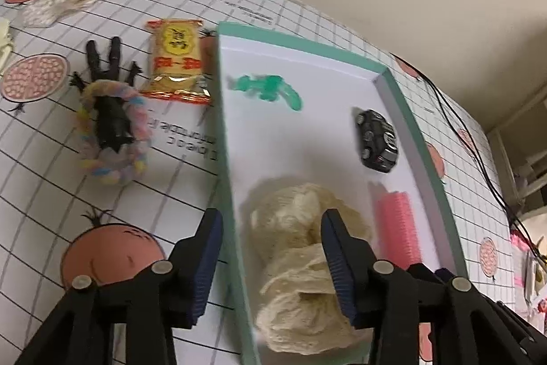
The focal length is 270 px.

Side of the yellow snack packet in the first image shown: left.
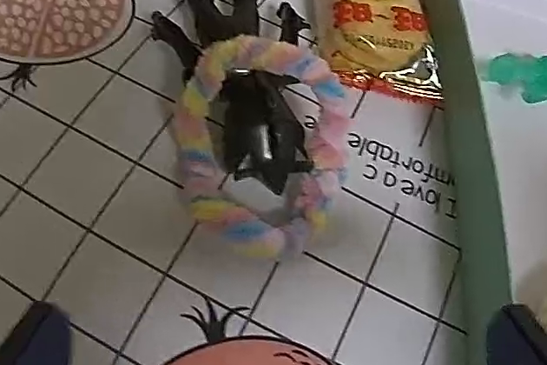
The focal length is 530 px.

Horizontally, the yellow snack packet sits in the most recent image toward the right.
